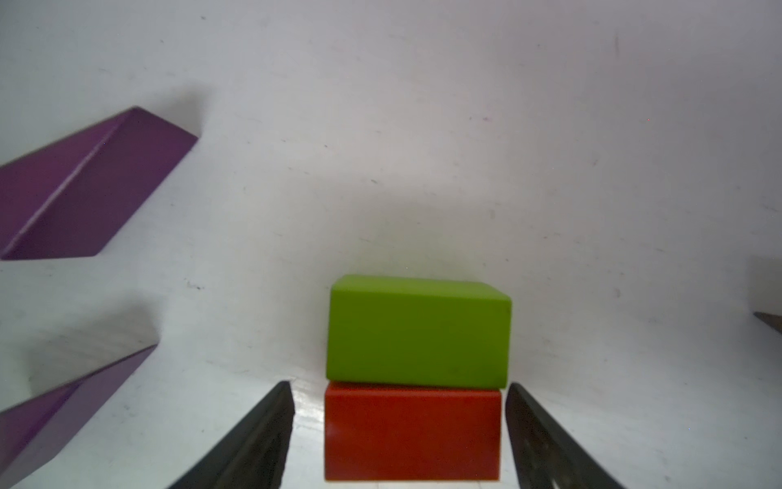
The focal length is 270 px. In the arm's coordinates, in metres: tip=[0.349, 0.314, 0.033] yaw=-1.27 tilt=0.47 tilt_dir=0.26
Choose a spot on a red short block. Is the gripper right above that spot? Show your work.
Red short block: pixel (400, 433)
Going straight down, the gripper lands at: (393, 399)
Error right in the picture ≈ 0.002 m
Error up in the picture ≈ -0.005 m
Picture right, in the arm's axes = (cos(yaw), sin(yaw)) = (cos(-1.27), sin(-1.27)) = (0.296, -0.955)
Picture up, in the arm's axes = (-sin(yaw), cos(yaw)) = (0.955, 0.296)
Move = error right × picture right + error up × picture up = 0.002 × (0.296, -0.955) + (-0.005) × (0.955, 0.296) = (-0.004, -0.003) m
Target = tip + move = (0.349, 0.314) + (-0.004, -0.003) = (0.345, 0.311) m
Distance to move = √((-0.004)² + (-0.003)²) = 0.005 m
Lined up (within 0.02 m)? 0.005 < 0.02, so yes
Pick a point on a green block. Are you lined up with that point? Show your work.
Green block: pixel (414, 331)
Going straight down, the gripper lands at: (393, 399)
Error right in the picture ≈ 0.006 m
Error up in the picture ≈ 0.023 m
Picture right, in the arm's axes = (cos(yaw), sin(yaw)) = (cos(-1.27), sin(-1.27)) = (0.296, -0.955)
Picture up, in the arm's axes = (-sin(yaw), cos(yaw)) = (0.955, 0.296)
Move = error right × picture right + error up × picture up = 0.006 × (0.296, -0.955) + 0.023 × (0.955, 0.296) = (0.024, 0.001) m
Target = tip + move = (0.349, 0.314) + (0.024, 0.001) = (0.373, 0.315) m
Distance to move = √(0.024² + 0.001²) = 0.024 m
Lined up (within 0.02 m)? 0.024 ≥ 0.02, so no
